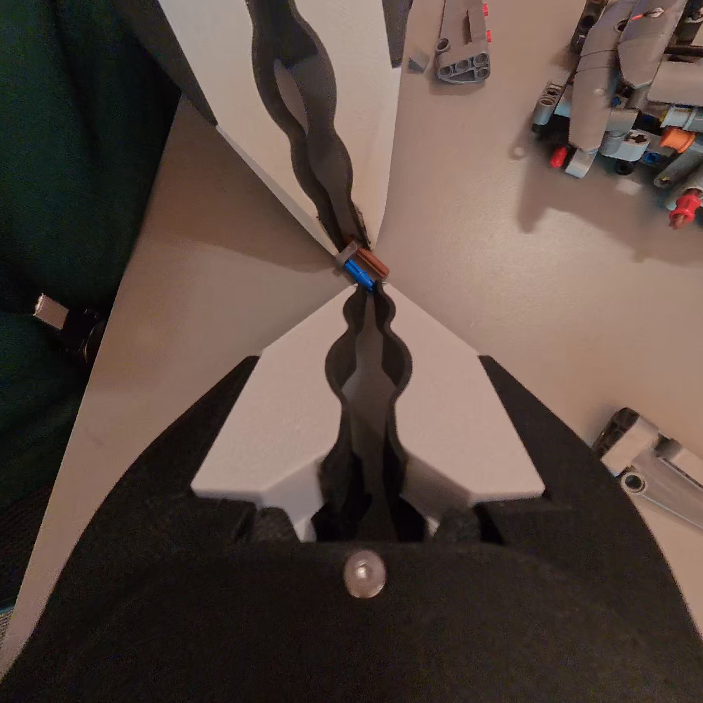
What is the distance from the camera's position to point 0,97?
118mm

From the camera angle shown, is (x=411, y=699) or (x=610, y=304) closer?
(x=411, y=699)

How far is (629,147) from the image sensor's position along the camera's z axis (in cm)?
12.9

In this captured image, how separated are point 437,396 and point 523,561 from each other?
37 millimetres

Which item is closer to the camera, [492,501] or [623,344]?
[492,501]

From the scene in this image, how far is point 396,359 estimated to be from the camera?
10.2cm

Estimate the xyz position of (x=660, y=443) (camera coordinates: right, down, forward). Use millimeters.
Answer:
(111, 32, 128)

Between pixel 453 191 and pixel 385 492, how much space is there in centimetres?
13.0

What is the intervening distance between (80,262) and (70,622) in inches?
5.69

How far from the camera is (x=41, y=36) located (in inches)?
4.92

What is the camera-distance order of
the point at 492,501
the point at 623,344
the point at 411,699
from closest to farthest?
the point at 411,699 → the point at 492,501 → the point at 623,344

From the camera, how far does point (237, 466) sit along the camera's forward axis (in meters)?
0.071

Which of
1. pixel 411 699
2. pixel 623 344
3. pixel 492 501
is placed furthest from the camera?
pixel 623 344

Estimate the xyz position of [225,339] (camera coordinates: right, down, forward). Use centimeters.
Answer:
(-5.3, -0.6, 15.9)

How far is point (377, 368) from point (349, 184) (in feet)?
0.235

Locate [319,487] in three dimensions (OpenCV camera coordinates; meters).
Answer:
(-0.006, 0.026, 0.073)

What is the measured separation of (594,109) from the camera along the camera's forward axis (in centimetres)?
12.0

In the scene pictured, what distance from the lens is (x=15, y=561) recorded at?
219 mm

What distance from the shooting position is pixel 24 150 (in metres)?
0.127

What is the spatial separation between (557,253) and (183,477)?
0.504ft

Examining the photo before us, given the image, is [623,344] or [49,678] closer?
[49,678]

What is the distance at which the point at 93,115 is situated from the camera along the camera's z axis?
15.1cm

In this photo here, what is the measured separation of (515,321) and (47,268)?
184 millimetres
